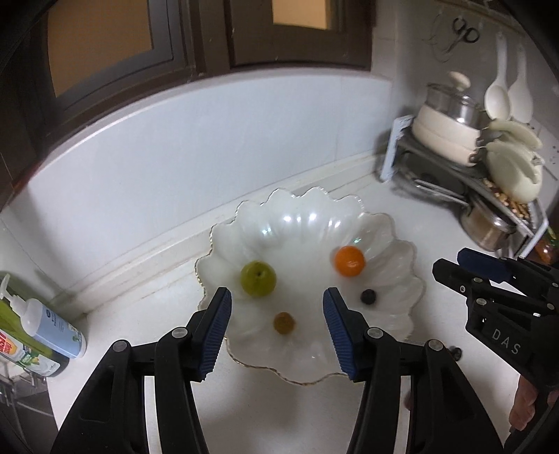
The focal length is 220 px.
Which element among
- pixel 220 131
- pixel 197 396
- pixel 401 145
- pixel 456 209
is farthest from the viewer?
pixel 456 209

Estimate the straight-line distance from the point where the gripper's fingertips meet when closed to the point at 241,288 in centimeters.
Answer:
16.6

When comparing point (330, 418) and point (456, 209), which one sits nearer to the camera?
point (330, 418)

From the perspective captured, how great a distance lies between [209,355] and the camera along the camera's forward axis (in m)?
0.075

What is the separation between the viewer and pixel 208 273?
0.841 feet

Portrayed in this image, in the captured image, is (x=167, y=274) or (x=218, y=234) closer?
(x=218, y=234)

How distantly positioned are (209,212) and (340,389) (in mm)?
316

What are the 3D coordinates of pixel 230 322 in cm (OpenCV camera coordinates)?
(-5.5, 10.1, 23.7)

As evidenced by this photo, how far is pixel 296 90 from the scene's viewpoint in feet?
0.883

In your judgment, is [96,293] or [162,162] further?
[96,293]

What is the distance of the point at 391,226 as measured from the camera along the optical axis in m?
0.285

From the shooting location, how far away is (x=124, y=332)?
24.8 centimetres

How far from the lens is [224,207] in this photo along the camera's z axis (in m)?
0.342

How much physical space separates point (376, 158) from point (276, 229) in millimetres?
345

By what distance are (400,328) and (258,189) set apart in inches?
11.76

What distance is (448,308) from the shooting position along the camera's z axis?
25.1 centimetres

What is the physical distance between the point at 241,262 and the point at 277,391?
186 mm

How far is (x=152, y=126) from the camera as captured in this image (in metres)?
0.198

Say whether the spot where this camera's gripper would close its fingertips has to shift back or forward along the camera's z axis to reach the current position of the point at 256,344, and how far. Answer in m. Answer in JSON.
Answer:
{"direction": "forward", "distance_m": 0.092}

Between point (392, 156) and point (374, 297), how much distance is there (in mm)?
323

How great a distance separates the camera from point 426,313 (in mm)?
253

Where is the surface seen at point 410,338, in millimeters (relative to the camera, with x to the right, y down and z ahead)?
(185, 141, 232)

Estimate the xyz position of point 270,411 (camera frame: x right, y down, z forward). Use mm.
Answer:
(-8, 201, 188)

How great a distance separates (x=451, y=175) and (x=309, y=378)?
580 millimetres

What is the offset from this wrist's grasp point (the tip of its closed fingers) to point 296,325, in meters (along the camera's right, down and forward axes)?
(0.025, 0.078, 0.126)

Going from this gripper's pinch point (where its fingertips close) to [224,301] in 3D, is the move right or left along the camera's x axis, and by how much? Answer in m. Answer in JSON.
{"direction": "left", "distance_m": 0.027}

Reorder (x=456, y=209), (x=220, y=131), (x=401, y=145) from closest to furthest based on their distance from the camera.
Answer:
(x=220, y=131)
(x=401, y=145)
(x=456, y=209)
